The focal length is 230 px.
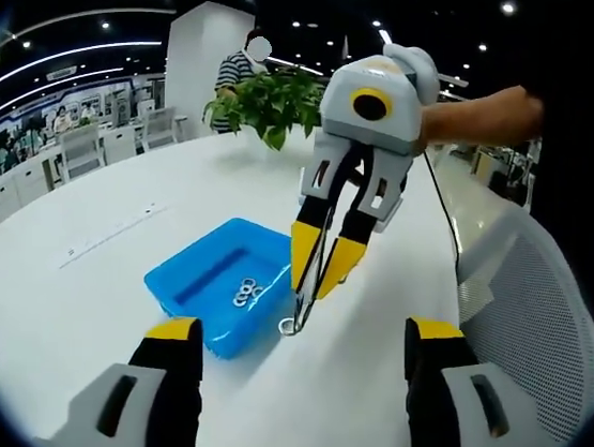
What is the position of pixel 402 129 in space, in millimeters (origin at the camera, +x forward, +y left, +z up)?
(136, -74, 66)

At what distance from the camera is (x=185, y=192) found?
0.51 meters

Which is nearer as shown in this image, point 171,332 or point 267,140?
point 171,332

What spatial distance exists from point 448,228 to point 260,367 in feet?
1.65

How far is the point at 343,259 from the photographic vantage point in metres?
0.15

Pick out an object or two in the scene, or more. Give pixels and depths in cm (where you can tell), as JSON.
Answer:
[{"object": "mesh chair", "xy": [533, 315]}, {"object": "container", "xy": [212, 278], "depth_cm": 28.2}]

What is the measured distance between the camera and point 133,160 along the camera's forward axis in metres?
0.75

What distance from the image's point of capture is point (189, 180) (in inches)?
22.59

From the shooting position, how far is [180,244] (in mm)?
337

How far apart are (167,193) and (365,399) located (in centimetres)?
56.4

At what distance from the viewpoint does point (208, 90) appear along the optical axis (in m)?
2.51

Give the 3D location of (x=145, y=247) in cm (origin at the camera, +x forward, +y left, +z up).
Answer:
(31.7, 25.6, -4.0)

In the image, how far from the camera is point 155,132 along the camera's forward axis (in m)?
2.21

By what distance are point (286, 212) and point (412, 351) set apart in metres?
0.40

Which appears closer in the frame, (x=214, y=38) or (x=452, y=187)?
(x=214, y=38)

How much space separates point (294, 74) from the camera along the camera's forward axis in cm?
63.7

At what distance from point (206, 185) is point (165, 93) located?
338.5 cm

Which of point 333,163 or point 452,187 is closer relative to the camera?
point 333,163
